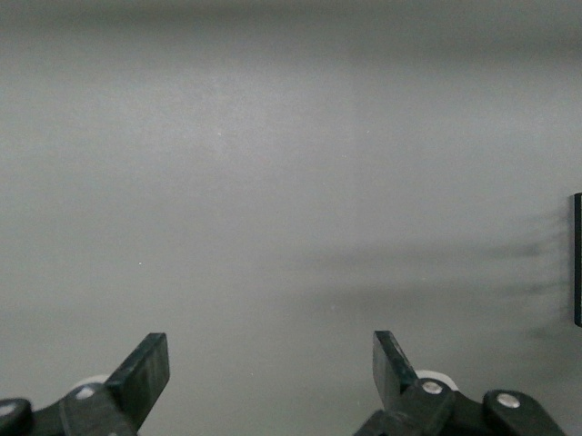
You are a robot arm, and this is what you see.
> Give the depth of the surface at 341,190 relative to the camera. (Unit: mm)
Maybe 561 millimeters.
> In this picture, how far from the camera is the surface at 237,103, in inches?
Close to 21.4 inches.
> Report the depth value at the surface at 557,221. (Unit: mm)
Maybe 565 millimeters.
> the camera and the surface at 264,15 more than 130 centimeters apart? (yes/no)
no
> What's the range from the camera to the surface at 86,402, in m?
It's about 0.101 meters away.
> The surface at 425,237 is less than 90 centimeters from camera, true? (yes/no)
yes
